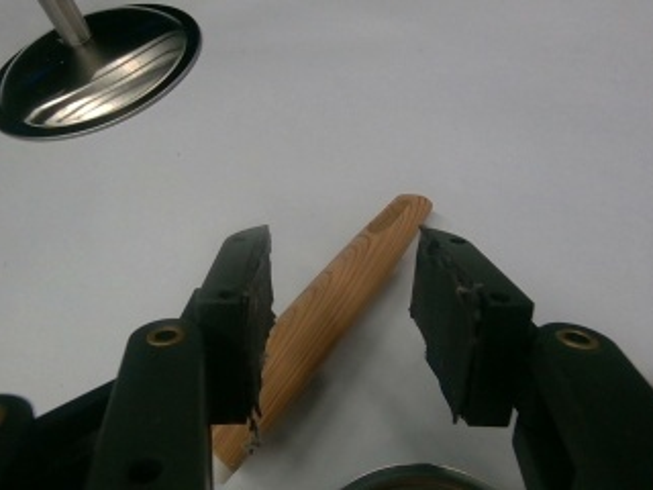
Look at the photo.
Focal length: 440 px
How far back from the lens is the surface at [31, 219]? Roughly is fine. Tell me briefly.
Answer:
211 mm or so.
How far back from the lens is the surface at [133, 168]? Roughly is fine. Tell me briefly.
Answer:
223 mm or so.
How far back from the lens is the surface at [478, 350]? Roughly is fine. Tell me briefly.
Answer:
76 mm or so.
How far back from the lens is the surface at [615, 458]? Roughly is fine. Tell me briefly.
Answer:
50 mm or so.
How far back from the lens is the surface at [64, 241]? Roughly is fine. Tell me briefly.
Answer:
200 mm or so.
How far back from the lens is the surface at [260, 66]? Roughly is fine. Tell me briefly.
Answer:
263 mm or so.
120 mm: is the surface at [366, 280] farther than that from the camera? Yes or no?
Answer:
Yes
How far from the surface at [366, 280] is the surface at [64, 241]? Roughly is fine. Tell me briefly.
Answer:
I get 145 mm.
